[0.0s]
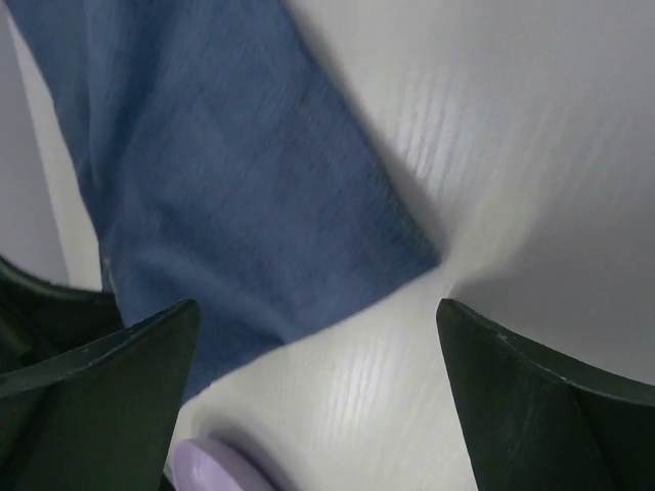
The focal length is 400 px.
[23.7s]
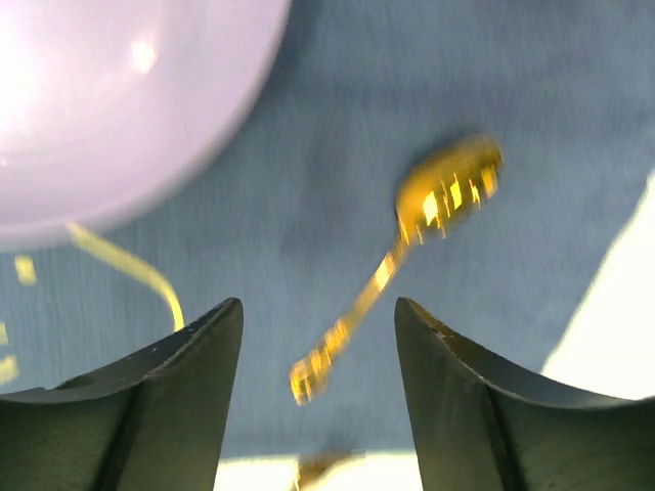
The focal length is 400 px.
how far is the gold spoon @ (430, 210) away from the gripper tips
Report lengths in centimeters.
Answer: That's about 6.8 cm.
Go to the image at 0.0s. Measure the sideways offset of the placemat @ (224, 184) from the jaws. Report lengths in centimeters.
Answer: Close to 4.9 cm left.
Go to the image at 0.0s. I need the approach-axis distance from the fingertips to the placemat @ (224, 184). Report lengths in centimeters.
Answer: The placemat @ (224, 184) is 7.8 cm ahead.
